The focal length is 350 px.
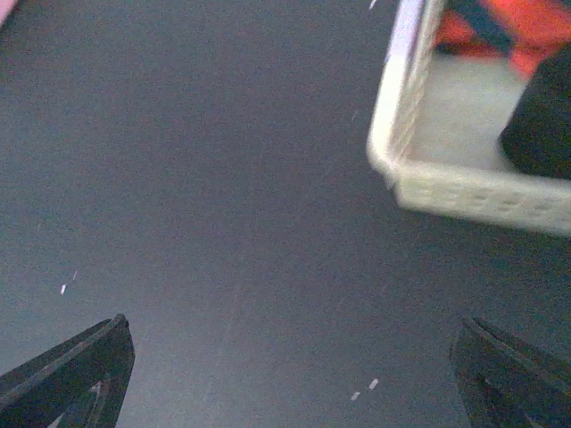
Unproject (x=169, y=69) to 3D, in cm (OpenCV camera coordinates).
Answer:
(-11.9, -15.4, 36.7)

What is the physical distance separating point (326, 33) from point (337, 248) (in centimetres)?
19.8

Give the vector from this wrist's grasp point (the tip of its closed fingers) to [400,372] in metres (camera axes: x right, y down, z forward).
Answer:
(0.073, 0.067, 0.125)

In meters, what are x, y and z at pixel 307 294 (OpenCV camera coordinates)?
(0.018, 0.058, 0.254)

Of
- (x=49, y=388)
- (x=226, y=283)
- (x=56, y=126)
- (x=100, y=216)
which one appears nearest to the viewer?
(x=49, y=388)

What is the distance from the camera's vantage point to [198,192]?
0.31 m

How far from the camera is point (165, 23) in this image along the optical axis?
1.280 ft

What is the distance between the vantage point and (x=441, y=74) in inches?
10.29

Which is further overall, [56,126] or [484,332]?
[56,126]

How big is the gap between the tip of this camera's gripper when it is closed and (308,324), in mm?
160

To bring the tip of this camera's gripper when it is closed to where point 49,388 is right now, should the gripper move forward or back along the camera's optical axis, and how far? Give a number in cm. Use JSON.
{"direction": "back", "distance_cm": 3.3}

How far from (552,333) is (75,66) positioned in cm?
52.9

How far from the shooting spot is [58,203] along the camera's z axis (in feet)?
1.20

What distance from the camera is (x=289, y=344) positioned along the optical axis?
9.77 inches

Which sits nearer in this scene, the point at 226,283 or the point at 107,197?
the point at 226,283

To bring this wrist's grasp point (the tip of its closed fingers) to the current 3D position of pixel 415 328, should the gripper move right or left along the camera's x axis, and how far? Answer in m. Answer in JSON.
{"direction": "right", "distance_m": 0.084}

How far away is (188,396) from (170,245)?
4.77 inches

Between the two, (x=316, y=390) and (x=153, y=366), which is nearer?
(x=316, y=390)

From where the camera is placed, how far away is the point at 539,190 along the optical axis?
0.16 meters

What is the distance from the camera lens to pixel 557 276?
8.18 inches

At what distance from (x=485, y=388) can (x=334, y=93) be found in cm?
25.7

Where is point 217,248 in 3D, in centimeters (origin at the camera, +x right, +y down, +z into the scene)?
(-5.3, 2.7, 28.9)

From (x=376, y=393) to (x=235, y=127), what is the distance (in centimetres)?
24.0

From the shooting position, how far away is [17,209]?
382mm

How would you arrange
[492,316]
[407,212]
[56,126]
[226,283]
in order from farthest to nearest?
[56,126] > [226,283] > [407,212] > [492,316]

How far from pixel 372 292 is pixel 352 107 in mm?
149

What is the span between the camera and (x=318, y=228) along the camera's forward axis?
0.870 ft
